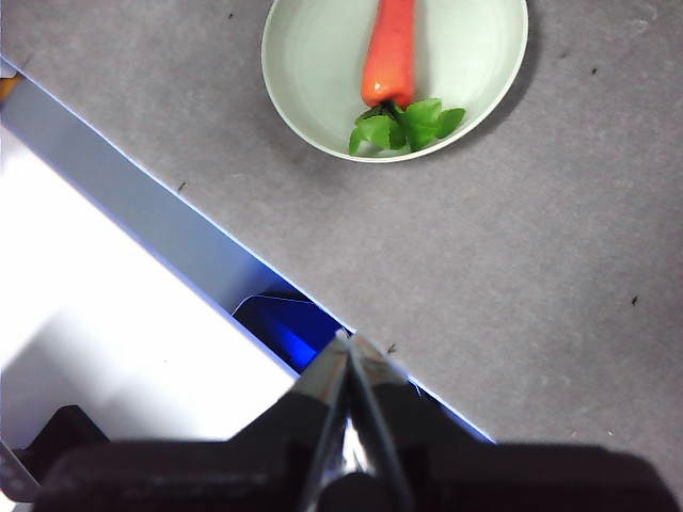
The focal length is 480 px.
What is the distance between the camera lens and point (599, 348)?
12.29 inches

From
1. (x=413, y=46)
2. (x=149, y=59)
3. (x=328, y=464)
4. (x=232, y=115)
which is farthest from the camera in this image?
(x=149, y=59)

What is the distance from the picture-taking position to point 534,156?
13.57 inches

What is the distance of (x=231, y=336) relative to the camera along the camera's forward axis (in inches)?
15.68

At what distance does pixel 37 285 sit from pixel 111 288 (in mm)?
67

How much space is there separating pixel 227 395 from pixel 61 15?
0.394 m

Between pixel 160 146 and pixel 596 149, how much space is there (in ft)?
1.117

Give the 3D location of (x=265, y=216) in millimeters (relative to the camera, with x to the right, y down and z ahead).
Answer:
(-67, -30, 379)

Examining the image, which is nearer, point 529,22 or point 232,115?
point 529,22

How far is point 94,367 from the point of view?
1.272ft

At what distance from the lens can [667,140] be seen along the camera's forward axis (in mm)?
326

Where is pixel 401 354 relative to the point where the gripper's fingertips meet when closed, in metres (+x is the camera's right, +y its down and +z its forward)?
(0.036, 0.045, 0.204)

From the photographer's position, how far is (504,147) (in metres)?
0.351

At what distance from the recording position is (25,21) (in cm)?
47.0

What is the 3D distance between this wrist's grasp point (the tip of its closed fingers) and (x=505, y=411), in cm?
22.4

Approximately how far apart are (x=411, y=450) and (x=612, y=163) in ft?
1.069

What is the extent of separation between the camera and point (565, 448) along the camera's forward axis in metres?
0.058

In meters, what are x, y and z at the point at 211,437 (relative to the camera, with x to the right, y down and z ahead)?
(-0.105, 0.140, 0.368)

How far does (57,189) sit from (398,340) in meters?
0.351

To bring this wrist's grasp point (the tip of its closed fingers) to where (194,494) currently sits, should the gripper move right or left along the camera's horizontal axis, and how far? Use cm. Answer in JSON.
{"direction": "left", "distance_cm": 1.7}

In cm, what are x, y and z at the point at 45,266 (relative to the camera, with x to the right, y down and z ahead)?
(-26.8, 1.0, 42.5)

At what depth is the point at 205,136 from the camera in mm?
404

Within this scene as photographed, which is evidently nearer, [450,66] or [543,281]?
[543,281]

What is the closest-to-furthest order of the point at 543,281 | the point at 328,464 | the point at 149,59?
the point at 328,464 → the point at 543,281 → the point at 149,59

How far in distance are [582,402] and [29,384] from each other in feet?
1.373

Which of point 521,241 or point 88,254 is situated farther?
point 88,254

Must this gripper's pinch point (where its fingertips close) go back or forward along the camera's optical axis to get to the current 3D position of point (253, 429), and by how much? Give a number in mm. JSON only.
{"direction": "back", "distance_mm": 52}
